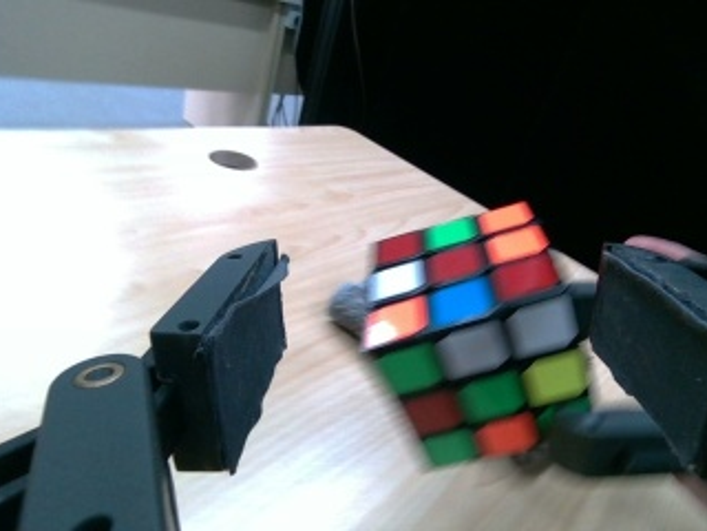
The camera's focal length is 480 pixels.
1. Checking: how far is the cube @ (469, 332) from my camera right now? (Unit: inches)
roughly 5 in
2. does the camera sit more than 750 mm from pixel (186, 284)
no
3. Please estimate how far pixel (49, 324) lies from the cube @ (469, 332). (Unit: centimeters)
roughly 24 cm
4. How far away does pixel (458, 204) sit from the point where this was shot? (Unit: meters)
roughly 0.58 m
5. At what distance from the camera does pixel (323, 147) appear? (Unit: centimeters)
roughly 62 cm
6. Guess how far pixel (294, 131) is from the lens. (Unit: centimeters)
roughly 64 cm
